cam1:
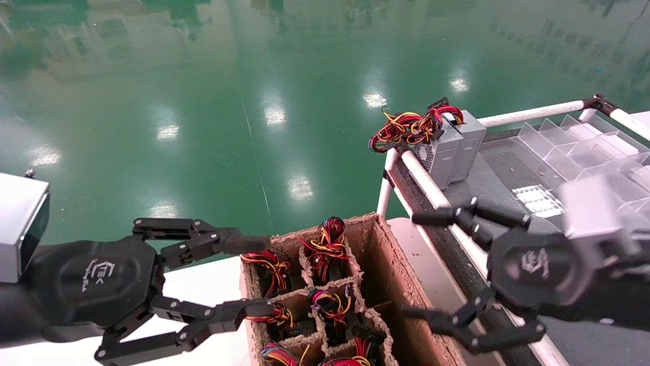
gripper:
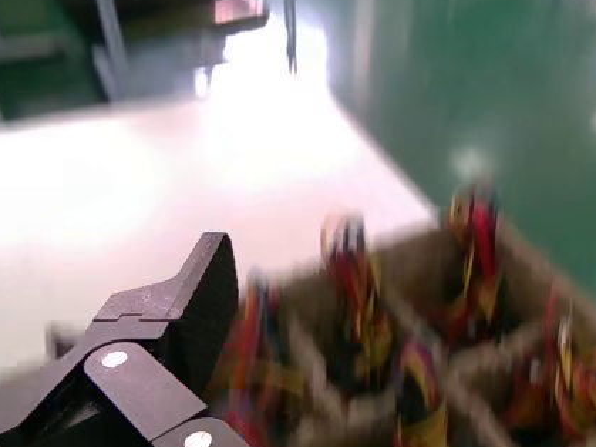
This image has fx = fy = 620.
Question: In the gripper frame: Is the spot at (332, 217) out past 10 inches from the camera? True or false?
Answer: True

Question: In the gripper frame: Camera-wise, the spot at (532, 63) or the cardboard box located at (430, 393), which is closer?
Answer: The cardboard box located at (430, 393)

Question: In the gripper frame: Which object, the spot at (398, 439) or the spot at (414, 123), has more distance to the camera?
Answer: The spot at (414, 123)

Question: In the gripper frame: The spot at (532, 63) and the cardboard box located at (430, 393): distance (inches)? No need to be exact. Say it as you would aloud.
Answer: Ninety-five inches

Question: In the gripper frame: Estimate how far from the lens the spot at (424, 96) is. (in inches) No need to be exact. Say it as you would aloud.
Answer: Ninety inches

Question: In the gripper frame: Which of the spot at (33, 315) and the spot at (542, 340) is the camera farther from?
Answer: The spot at (33, 315)

